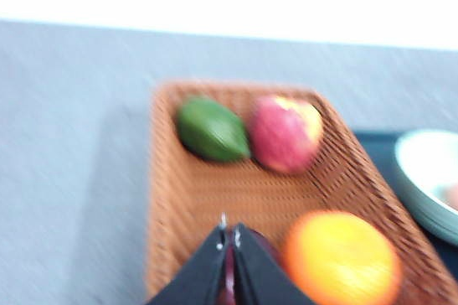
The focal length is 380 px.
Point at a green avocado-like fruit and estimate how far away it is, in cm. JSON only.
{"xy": [212, 131], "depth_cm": 36.9}
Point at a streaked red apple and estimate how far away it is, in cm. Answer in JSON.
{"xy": [285, 126], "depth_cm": 35.9}
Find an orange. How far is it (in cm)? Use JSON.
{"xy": [341, 261], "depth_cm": 24.7}
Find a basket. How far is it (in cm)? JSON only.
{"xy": [192, 188], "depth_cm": 36.2}
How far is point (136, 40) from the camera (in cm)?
64.4
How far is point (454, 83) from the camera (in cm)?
67.8
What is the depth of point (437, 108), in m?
0.592
